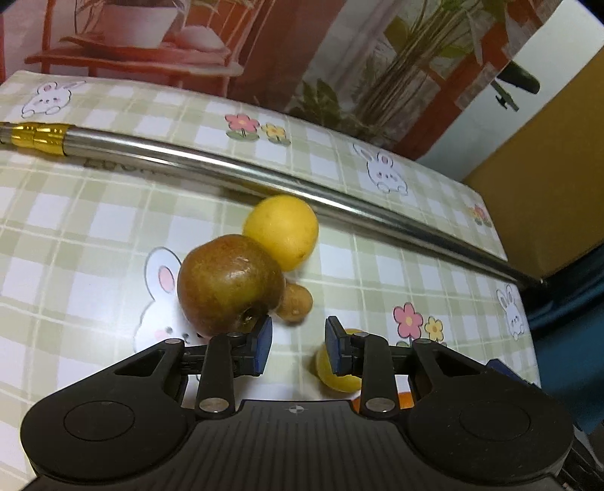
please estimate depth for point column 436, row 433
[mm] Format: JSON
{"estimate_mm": 47}
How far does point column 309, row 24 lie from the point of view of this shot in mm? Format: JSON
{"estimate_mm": 354}
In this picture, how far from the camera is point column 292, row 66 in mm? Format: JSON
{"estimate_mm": 429}
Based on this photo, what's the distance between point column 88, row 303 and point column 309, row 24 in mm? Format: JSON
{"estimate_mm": 488}
